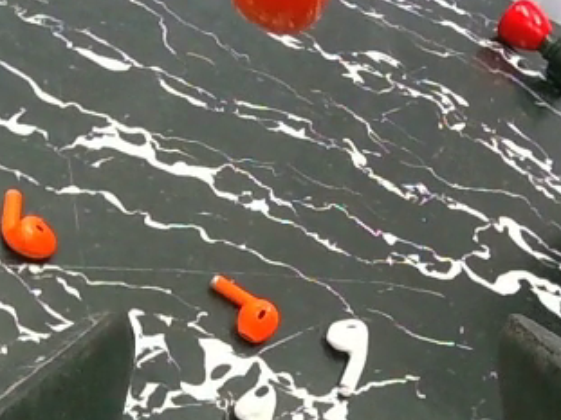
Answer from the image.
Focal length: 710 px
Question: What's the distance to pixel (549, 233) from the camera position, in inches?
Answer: 16.3 inches

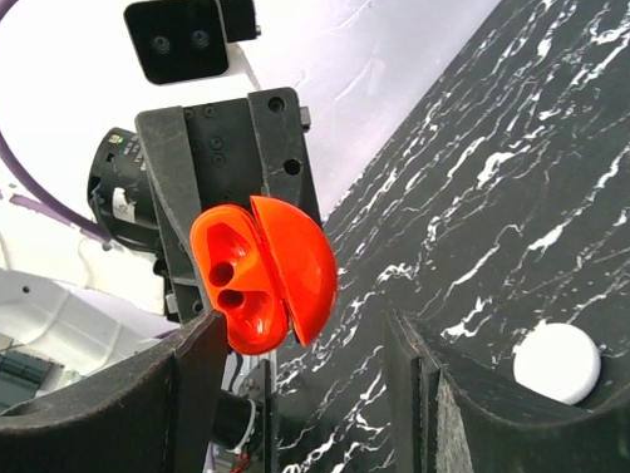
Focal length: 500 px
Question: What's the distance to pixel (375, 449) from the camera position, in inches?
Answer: 15.2 inches

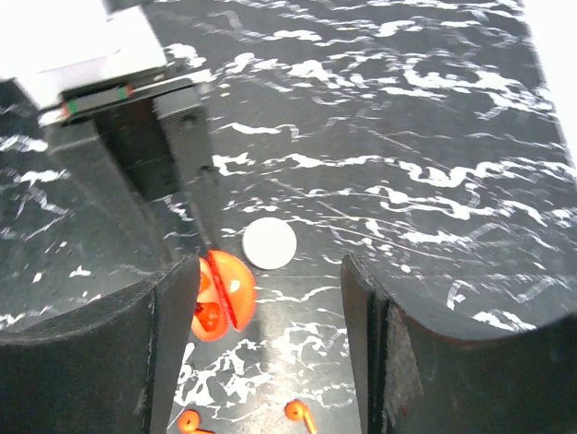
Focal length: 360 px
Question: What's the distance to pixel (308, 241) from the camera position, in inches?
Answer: 14.4 inches

